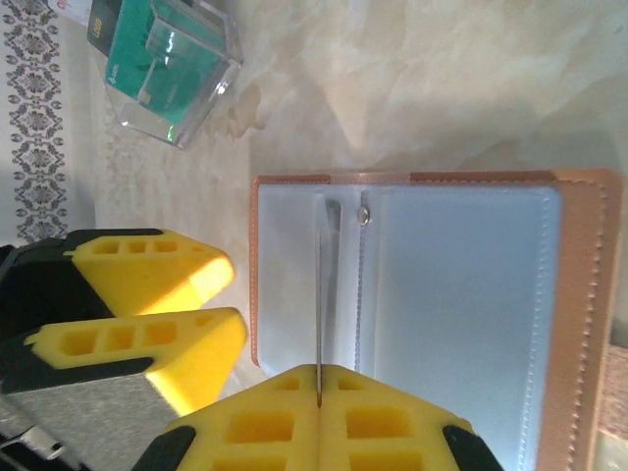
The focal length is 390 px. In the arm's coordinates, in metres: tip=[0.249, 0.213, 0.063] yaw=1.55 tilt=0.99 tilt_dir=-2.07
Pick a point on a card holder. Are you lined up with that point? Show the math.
Card holder: at (474, 282)
Where the gripper would land, going straight down: (431, 347)
Gap right in the picture ≈ 0.014 m
Gap up in the picture ≈ 0.022 m
Picture right, in the arm's axes = (cos(yaw), sin(yaw)) = (cos(1.55), sin(1.55)) = (0.021, 1.000)
Picture up, in the arm's axes = (-sin(yaw), cos(yaw)) = (-1.000, 0.021)
Move = gap right × picture right + gap up × picture up = 0.014 × (0.021, 1.000) + 0.022 × (-1.000, 0.021) = (-0.022, 0.014) m
Target = tip + move = (0.249, 0.213) + (-0.022, 0.014) = (0.227, 0.227) m
Distance to move = √((-0.022)² + 0.014²) = 0.026 m
Lined up (within 0.02 m)? 0.026 ≥ 0.02, so no
